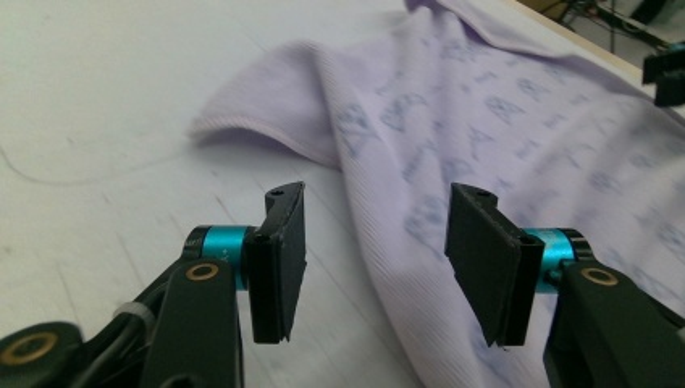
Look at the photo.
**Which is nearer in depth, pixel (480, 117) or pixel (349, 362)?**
pixel (349, 362)

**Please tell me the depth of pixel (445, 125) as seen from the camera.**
roughly 21.5 centimeters

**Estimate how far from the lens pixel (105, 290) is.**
roughly 11.9 centimeters

